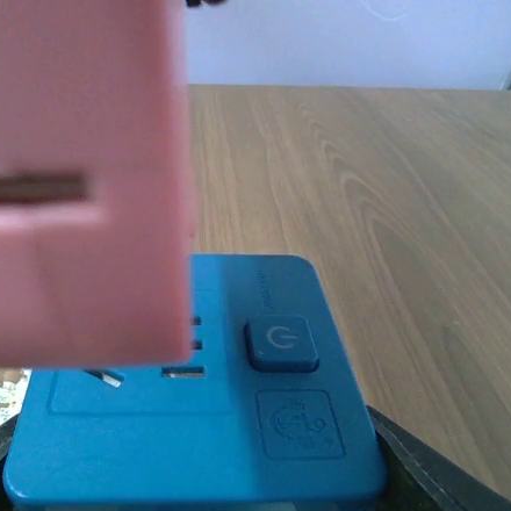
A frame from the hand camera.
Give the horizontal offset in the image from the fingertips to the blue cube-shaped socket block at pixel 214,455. Right 0.003 m.
